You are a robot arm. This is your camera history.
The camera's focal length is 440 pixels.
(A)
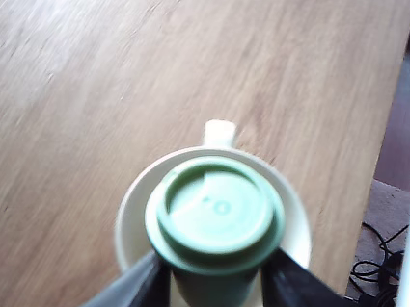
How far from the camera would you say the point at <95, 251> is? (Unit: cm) 25.5 cm
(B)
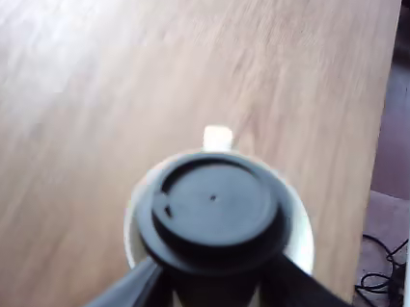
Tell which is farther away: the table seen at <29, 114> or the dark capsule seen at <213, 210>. the table
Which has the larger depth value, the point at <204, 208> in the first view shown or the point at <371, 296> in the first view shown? the point at <371, 296> in the first view shown
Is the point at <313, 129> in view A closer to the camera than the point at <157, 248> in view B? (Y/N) N
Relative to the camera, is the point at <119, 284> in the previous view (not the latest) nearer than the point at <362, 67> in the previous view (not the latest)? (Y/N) Y
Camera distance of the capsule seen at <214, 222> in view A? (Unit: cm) 9.7 cm
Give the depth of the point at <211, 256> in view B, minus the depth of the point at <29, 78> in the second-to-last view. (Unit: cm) -21.4 cm
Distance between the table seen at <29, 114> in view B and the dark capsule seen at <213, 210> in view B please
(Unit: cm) 25.1 cm
